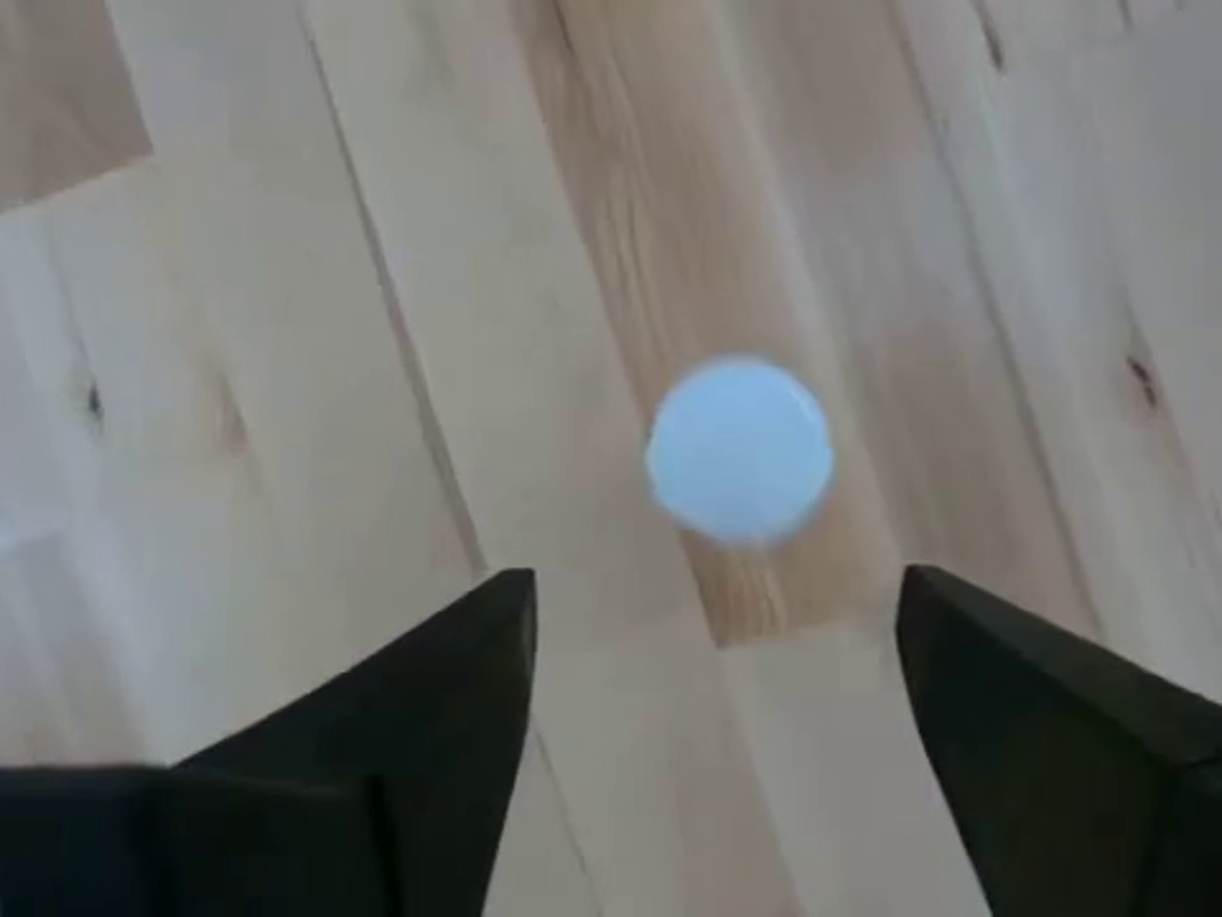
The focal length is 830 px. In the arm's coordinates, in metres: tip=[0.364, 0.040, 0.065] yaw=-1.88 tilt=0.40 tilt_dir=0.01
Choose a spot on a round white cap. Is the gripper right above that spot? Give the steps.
Round white cap: at (739, 447)
Going straight down, the gripper lands at: (739, 552)
Error right in the image ~ 0.001 m
Error up in the image ~ 0.020 m
Image right, in the arm's axes = (cos(yaw), sin(yaw)) = (cos(-1.88), sin(-1.88)) = (-0.304, -0.953)
Image up, in the arm's axes = (-sin(yaw), cos(yaw)) = (0.953, -0.304)
Move = error right * image right + error up * image up = 0.001 * (-0.304, -0.953) + 0.020 * (0.953, -0.304) = (0.019, -0.007) m
Target = tip + move = (0.364, 0.040) + (0.019, -0.007) = (0.383, 0.033) m
Distance to move = sqrt(0.019**2 + (-0.007)**2) = 0.02025 m
Lined up (within 0.02 m)? 0.02025 >= 0.02, so no
